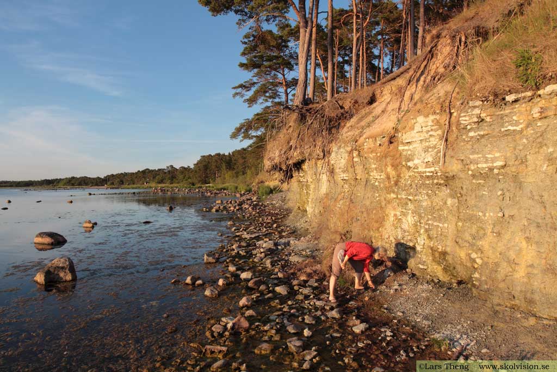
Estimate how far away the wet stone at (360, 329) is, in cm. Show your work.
Opposite edges: (353, 331), (368, 325)
Actual size: about 32.2 cm
Size in the image = sqrt((368 - 353)^2 + (331 - 325)^2) = 16 px
Focal length: about 300 px
Distance = focal length * actual size / size in the image = 300 * 32.2 / 16 = 603.8 cm
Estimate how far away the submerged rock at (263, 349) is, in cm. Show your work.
Opposite edges: (255, 349), (272, 348)
Actual size: about 31.3 cm
Size in the image = sqrt((272 - 255)^2 + (349 - 348)^2) = 17 px
Distance = focal length * actual size / size in the image = 300 * 31.3 / 17 = 552.4 cm
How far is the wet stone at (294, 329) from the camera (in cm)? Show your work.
Opposite edges: (286, 328), (303, 328)
Actual size: about 33.3 cm
Size in the image = 303 - 286 = 17 px
Distance = focal length * actual size / size in the image = 300 * 33.3 / 17 = 587.6 cm
